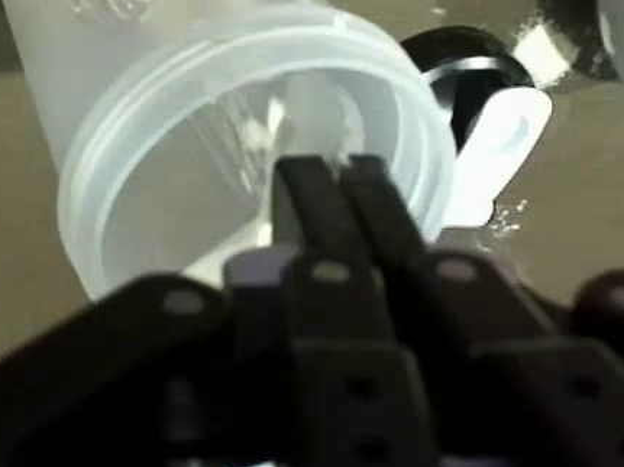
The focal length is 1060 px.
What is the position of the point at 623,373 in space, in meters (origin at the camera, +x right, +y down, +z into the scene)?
(0.029, 0.013, 0.108)

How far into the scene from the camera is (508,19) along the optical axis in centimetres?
48.6

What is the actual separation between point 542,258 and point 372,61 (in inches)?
16.39

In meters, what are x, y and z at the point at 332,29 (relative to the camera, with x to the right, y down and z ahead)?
(0.004, -0.041, 0.212)

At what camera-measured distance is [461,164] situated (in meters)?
0.463

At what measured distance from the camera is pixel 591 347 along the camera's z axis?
0.367ft

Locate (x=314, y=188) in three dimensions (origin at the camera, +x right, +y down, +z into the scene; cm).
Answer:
(0.0, -0.7, 15.8)

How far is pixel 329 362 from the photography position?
4.13 inches

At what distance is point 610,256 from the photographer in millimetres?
639

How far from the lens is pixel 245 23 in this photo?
20.8cm

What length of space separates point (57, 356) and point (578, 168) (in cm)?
49.5

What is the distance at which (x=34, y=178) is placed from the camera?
43.4cm

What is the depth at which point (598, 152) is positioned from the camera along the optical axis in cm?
57.4

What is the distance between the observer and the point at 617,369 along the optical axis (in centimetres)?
10.8
